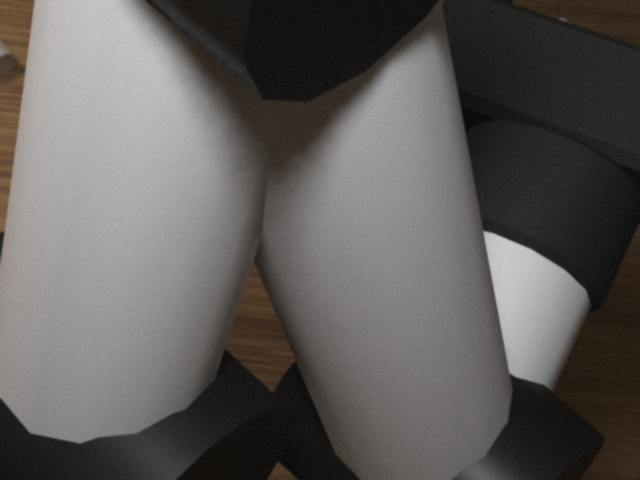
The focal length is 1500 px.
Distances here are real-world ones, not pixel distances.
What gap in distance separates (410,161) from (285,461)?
7.85 inches

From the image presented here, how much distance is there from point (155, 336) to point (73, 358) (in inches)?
0.95

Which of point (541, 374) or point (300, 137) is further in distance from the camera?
point (541, 374)

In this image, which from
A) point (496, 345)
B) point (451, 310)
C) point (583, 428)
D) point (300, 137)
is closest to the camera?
point (300, 137)

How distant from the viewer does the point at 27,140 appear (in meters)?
0.347

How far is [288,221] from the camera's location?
361 millimetres

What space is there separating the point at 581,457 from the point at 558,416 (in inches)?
0.60

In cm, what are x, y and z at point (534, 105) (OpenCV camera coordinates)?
(7.8, -4.9, 54.2)

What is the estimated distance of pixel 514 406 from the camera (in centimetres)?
49.6

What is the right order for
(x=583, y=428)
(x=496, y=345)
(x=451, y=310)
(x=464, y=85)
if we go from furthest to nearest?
(x=464, y=85), (x=583, y=428), (x=496, y=345), (x=451, y=310)

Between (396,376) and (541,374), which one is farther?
(541,374)

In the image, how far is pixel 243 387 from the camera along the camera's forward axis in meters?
0.425

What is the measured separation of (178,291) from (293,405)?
0.155 meters

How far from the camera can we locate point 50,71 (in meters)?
0.321

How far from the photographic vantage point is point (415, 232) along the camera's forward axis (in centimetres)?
37.2

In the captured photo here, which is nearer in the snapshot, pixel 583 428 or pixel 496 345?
pixel 496 345

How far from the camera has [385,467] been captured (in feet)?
1.560

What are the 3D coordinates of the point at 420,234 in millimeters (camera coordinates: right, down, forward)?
(25, -1, 374)

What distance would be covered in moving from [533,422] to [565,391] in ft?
3.336

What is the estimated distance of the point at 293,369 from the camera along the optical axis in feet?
1.654

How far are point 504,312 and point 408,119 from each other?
7.26 inches

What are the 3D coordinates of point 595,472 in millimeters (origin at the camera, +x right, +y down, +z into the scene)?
(267, 226, 1454)

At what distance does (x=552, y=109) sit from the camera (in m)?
0.540
